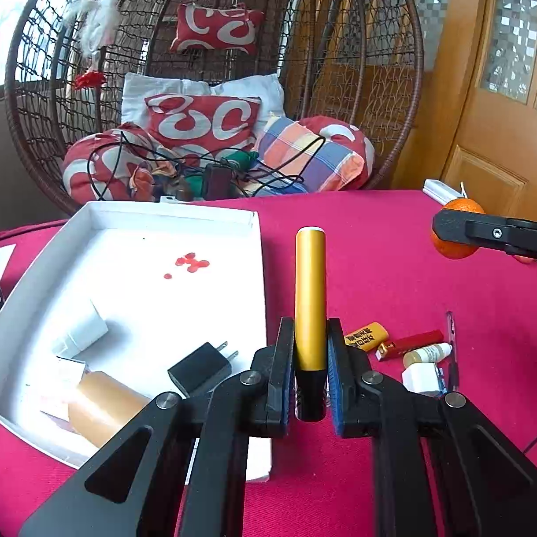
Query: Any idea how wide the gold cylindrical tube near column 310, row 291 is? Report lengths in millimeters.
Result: 12 mm
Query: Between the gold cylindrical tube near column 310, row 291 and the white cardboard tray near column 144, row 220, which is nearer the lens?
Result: The gold cylindrical tube
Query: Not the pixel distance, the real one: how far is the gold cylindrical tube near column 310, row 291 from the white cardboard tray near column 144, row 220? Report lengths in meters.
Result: 0.311 m
